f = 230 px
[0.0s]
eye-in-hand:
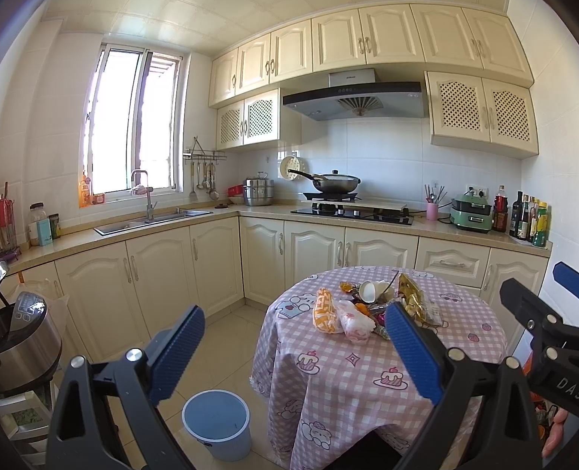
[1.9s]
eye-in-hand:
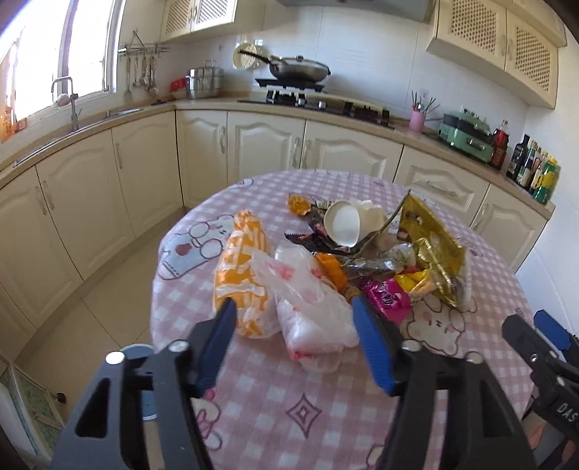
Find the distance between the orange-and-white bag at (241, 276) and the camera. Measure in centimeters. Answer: Around 18.1cm.
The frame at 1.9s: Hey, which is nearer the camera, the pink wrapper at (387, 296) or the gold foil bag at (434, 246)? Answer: Looks like the pink wrapper.
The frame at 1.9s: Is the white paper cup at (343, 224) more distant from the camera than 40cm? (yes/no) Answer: no
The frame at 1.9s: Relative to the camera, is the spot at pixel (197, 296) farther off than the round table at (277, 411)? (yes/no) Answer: yes
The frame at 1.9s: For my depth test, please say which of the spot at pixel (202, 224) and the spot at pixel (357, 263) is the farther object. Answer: The spot at pixel (202, 224), it's more distant.
